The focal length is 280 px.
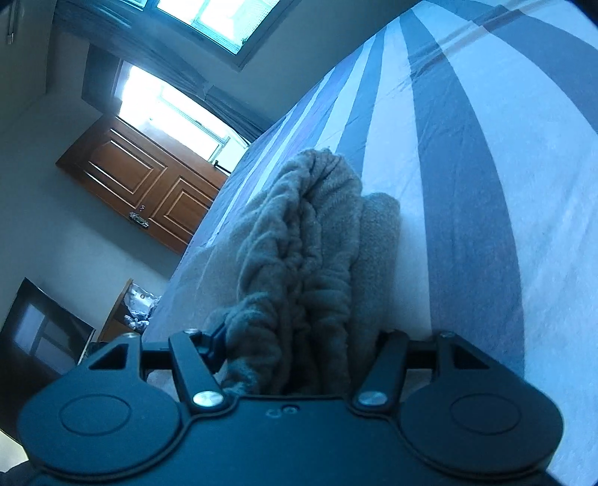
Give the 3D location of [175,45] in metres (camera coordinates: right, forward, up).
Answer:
(-0.813, 1.454, 1.527)

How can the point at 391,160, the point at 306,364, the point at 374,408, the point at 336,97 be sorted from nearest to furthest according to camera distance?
1. the point at 374,408
2. the point at 306,364
3. the point at 391,160
4. the point at 336,97

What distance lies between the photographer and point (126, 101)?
2.10 metres

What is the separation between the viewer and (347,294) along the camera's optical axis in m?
0.11

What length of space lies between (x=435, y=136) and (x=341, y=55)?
1552 mm

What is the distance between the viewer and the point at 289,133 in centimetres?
63.7

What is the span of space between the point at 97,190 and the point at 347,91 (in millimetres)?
2182

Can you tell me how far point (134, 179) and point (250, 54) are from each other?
1389 mm

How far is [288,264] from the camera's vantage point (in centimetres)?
11.2

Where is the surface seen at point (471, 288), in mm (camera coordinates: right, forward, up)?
(76, 96, -13)

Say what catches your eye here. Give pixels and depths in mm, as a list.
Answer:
- pants (310, 243): 119 mm
- bedsheet (467, 187): 117 mm
- wooden door (150, 180): 2125 mm

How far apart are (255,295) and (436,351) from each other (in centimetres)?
6.9

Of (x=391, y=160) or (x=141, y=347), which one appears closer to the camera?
(x=141, y=347)

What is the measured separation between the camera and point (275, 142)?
74.3 cm

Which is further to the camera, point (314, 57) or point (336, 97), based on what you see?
point (314, 57)

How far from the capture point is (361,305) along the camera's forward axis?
0.11 metres

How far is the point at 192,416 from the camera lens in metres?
0.05

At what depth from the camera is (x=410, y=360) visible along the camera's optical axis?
8.2 centimetres
